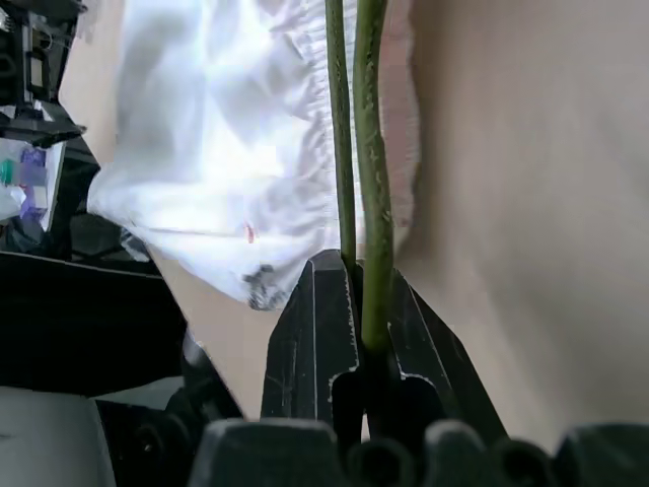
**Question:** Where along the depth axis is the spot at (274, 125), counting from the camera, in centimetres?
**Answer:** Around 19.0 centimetres.

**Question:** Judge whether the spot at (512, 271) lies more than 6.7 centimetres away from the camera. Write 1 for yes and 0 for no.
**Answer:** 1

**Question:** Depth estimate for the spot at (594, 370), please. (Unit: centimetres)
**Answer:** The spot at (594, 370) sits about 11.2 centimetres away.

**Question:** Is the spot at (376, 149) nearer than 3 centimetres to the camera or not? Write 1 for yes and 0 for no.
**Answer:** 0

